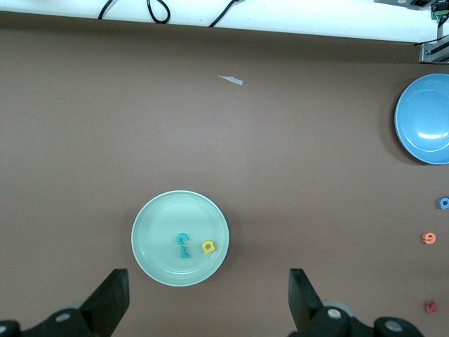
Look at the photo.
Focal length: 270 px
Edge to edge, how wide is the green plate at pixel column 175, row 213? Answer in a sentence.
I'd estimate 198mm.
